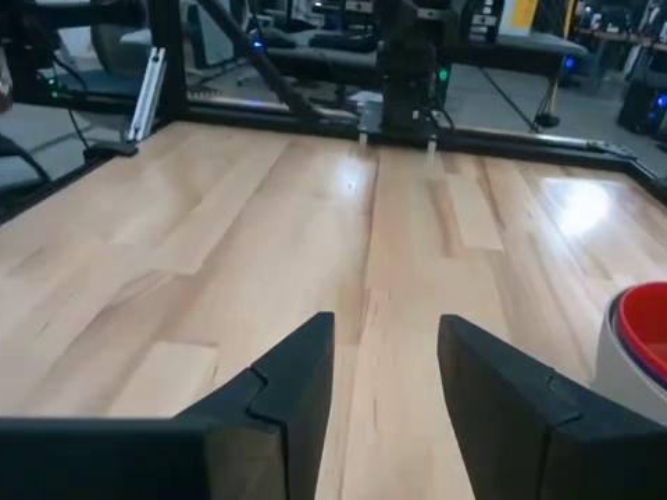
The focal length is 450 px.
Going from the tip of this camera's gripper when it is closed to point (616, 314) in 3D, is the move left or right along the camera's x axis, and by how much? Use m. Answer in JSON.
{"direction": "right", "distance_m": 0.150}

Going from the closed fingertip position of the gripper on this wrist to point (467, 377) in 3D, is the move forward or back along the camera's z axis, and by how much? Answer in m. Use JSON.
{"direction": "back", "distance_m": 0.024}

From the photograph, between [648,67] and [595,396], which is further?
[648,67]

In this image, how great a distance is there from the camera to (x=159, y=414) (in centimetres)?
25.5

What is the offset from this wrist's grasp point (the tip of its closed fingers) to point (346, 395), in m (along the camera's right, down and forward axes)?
(-0.007, 0.070, 0.167)

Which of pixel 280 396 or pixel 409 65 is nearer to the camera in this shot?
pixel 280 396

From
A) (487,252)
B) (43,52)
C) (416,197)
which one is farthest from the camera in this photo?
(43,52)

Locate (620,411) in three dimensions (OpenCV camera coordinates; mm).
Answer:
(40, 22, 60)

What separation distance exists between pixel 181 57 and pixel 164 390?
0.581 m

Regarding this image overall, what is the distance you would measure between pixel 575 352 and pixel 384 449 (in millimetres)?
173

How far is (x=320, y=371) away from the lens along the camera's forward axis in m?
0.081

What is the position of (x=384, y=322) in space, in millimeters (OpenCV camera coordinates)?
(38, 55, 337)

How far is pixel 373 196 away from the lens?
53.6cm

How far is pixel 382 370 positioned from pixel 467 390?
8.50 inches

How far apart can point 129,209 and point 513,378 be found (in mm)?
462

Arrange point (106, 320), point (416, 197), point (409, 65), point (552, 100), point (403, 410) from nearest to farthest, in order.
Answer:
point (403, 410) < point (106, 320) < point (416, 197) < point (409, 65) < point (552, 100)

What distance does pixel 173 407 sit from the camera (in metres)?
0.259

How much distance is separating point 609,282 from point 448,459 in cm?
27.2

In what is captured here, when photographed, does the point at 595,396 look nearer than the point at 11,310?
Yes

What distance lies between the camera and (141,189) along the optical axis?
50.6 cm

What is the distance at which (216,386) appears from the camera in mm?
275

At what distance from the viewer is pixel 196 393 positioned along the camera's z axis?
0.881ft

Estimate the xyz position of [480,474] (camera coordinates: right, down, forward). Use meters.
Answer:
(0.027, 0.041, 0.081)

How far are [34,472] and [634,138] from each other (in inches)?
179.92

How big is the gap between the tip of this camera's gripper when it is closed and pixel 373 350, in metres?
0.208

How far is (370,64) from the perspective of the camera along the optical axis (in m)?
1.072

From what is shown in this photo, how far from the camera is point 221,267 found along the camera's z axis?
0.384 metres
